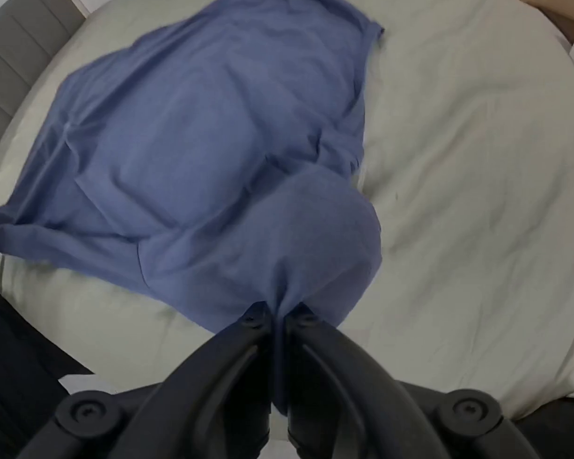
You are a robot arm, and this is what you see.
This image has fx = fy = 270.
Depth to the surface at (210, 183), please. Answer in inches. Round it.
Its depth is about 9 in.
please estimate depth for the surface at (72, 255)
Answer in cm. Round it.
It's 23 cm away.
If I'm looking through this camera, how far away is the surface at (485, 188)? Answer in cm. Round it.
Looks like 18 cm.
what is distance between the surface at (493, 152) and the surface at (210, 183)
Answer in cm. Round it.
They're about 26 cm apart.
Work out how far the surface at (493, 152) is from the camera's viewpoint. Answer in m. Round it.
Maybe 0.19 m.
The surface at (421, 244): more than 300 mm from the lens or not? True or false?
false
